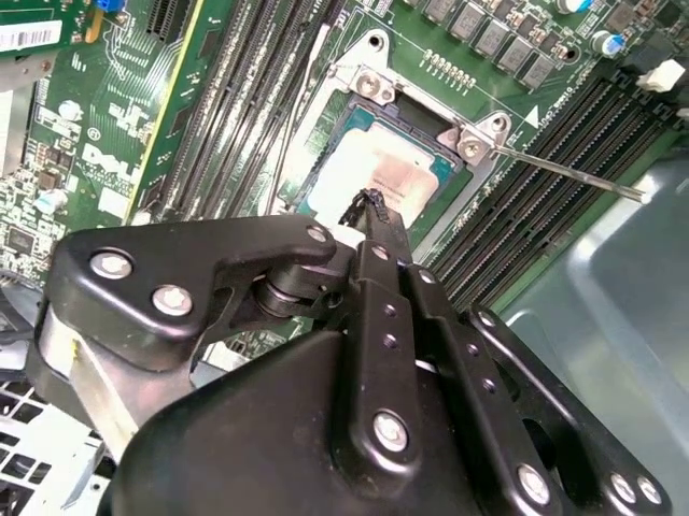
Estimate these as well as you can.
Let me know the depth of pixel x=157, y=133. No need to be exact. about 0.14 m
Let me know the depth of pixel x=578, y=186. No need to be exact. about 0.17 m
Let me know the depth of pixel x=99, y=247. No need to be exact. about 0.07 m
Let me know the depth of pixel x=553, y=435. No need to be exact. about 0.10 m
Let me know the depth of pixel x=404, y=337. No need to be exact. about 0.09 m
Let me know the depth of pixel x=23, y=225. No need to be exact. about 0.20 m
